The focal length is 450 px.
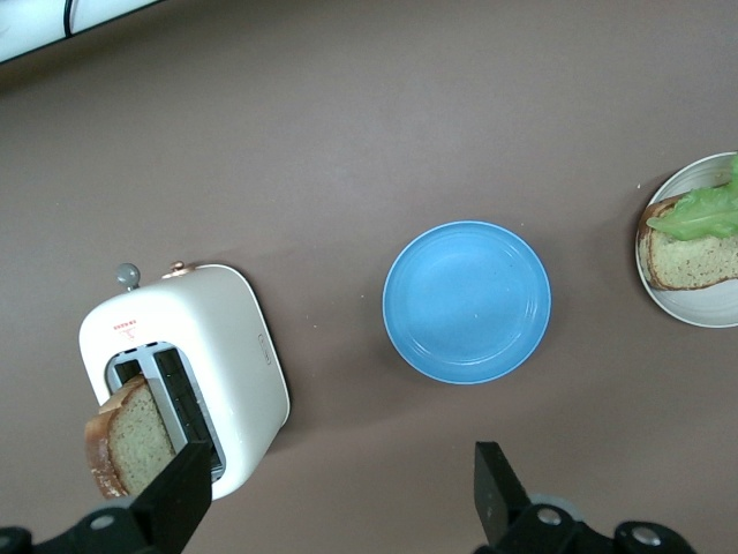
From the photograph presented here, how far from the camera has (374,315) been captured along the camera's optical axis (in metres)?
0.57

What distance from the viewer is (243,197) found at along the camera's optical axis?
1.814 ft

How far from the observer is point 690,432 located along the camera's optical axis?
1.847 ft

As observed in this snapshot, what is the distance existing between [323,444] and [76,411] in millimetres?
348

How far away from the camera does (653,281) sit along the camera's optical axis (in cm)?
50.5

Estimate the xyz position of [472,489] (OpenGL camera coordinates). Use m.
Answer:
(0.133, -0.279, -0.596)

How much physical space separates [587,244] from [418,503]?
0.41 metres

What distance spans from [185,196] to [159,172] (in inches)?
1.69

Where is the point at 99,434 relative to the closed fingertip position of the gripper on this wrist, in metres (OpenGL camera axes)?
(-0.216, -0.064, -0.202)

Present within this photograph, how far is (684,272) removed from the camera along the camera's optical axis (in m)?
0.50

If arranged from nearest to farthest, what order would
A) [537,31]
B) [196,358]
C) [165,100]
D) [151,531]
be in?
[151,531] < [196,358] < [537,31] < [165,100]

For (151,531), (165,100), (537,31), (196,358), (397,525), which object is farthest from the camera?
(397,525)

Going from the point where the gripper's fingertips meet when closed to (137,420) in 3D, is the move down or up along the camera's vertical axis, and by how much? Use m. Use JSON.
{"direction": "down", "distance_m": 0.065}

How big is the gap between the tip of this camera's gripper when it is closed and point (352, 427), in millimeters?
449

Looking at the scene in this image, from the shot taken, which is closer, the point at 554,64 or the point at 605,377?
the point at 554,64

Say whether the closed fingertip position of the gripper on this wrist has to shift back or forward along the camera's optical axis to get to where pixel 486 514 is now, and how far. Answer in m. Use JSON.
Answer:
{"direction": "back", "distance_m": 0.031}

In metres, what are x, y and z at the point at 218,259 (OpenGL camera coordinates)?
(-0.196, 0.029, -0.567)

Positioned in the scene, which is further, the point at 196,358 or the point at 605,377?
the point at 605,377

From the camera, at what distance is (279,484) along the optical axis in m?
0.61

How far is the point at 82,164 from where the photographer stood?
559mm

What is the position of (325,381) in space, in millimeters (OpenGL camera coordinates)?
(-61, -130, -585)

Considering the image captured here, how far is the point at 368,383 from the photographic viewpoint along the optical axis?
22.89 inches

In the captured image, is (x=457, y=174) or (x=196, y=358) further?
(x=457, y=174)

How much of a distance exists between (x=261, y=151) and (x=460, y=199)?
24.8 cm

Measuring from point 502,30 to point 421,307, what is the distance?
1.090 feet

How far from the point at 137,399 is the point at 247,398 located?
0.10 metres

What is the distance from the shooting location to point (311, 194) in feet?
1.79
